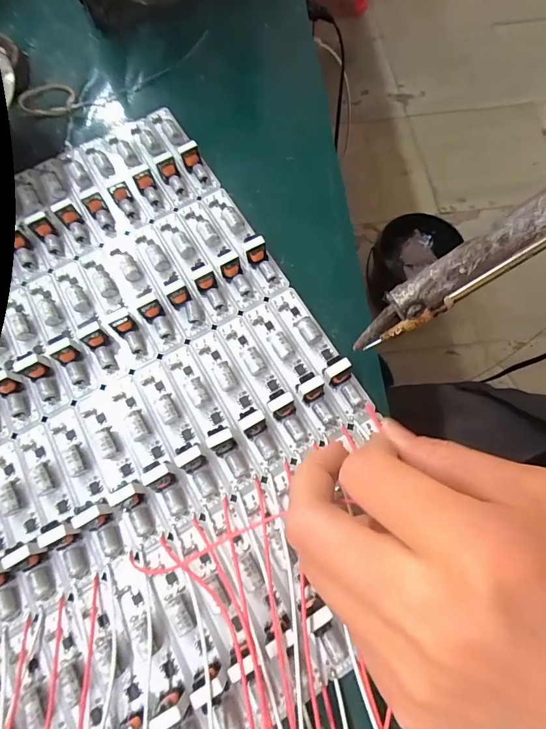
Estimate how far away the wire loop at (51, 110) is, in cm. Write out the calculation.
Edge pixels: (17, 101), (77, 99)
True size: about 4.0 cm
Apparent size = sqrt((77 - 17)^2 + (101 - 99)^2) = 60 px
Focal length: about 390 px
Distance = focal length * true size / apparent size = 390 * 4.0 / 60 = 26.0 cm
